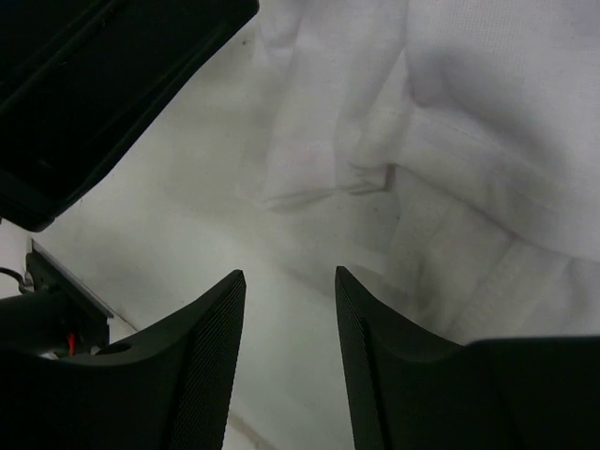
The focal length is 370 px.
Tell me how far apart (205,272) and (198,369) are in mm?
149

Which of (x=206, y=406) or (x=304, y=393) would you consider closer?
(x=206, y=406)

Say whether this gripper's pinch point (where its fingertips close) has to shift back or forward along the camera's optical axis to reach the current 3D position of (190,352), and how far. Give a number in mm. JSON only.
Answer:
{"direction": "back", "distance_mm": 67}

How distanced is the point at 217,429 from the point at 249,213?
0.117 metres

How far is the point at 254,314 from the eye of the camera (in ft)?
0.688

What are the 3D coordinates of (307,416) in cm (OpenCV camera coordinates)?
(0.3, 10.0, 19.5)

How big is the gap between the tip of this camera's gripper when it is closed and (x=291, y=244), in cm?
3.9

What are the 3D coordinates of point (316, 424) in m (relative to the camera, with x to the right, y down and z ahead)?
(0.008, 0.102, 0.192)

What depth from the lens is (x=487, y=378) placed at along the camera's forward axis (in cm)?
3.6

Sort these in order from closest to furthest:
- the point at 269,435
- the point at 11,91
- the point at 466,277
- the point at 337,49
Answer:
the point at 11,91, the point at 466,277, the point at 337,49, the point at 269,435

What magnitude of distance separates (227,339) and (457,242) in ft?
0.292

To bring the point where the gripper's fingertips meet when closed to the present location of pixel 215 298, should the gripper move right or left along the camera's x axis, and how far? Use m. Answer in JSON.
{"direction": "left", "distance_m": 0.021}

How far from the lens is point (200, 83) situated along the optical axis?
212 mm

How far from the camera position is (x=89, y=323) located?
1.083 feet

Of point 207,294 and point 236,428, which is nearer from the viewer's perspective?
point 207,294

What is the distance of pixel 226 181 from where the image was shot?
209 millimetres

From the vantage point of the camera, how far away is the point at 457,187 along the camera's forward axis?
0.438ft

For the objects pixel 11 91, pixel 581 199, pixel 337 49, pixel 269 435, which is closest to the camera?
pixel 11 91

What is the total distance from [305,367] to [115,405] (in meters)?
0.148

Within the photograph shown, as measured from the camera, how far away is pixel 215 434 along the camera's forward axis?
0.334 ft

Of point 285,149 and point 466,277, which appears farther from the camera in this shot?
point 285,149

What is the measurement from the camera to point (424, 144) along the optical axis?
0.457 ft

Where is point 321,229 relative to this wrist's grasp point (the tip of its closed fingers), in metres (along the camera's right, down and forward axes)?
(0.014, -0.019, 0.024)

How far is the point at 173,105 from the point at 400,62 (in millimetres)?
149

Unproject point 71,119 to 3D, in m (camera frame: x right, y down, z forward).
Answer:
(-0.058, -0.027, 0.092)

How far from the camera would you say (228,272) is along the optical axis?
0.219 m

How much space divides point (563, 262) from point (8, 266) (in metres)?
0.620
